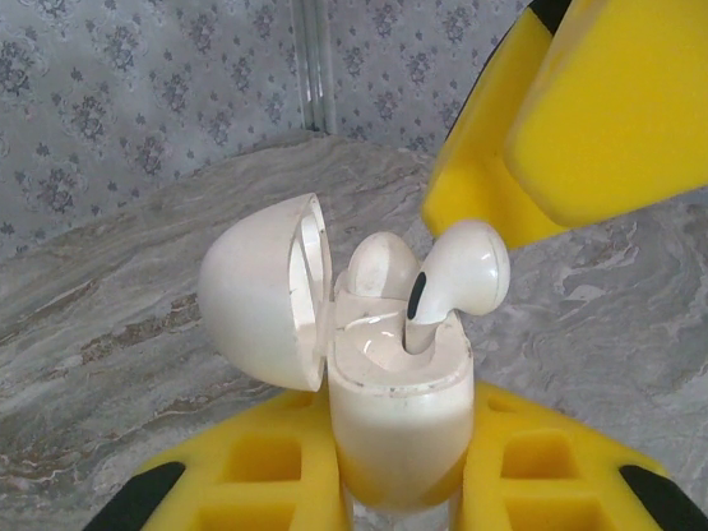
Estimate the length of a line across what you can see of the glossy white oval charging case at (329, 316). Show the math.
Physical size ~ 4.5 cm
Edge pixels: (242, 221), (462, 460)
Size in pixels = sqrt((462 - 242)**2 + (460 - 221)**2) = 325 px
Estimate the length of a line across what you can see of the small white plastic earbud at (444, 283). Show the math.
Physical size ~ 1.7 cm
Edge pixels: (408, 305), (505, 248)
Size in pixels = sqrt((505 - 408)**2 + (305 - 248)**2) = 113 px
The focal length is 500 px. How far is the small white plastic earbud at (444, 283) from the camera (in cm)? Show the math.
Distance = focal length * physical size / size in pixels = 500 * 1.7 / 113 = 7.5 cm
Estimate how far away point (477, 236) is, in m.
0.074
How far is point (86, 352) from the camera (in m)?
0.368
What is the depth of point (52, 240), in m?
0.509
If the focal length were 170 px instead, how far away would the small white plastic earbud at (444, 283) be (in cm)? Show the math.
Distance = focal length * physical size / size in pixels = 170 * 1.7 / 113 = 2.6 cm
